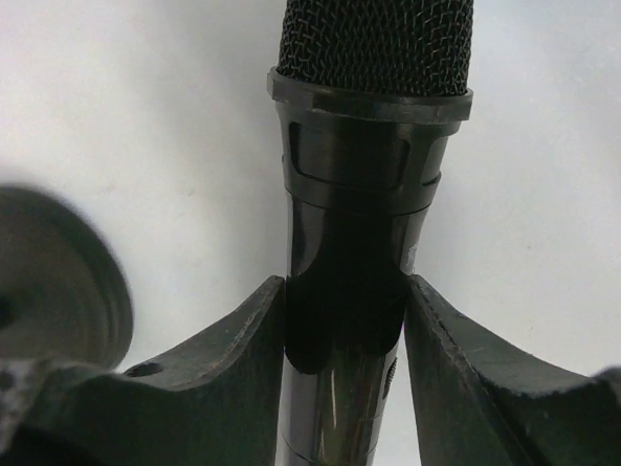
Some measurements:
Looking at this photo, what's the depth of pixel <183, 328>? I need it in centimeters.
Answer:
~21.9 cm
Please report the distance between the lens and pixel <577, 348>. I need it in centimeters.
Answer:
~16.3 cm
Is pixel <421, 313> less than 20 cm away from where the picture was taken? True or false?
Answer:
True
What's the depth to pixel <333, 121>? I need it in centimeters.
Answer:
~9.6 cm
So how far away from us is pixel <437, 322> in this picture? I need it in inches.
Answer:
~3.9 in
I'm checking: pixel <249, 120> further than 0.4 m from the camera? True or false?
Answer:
False
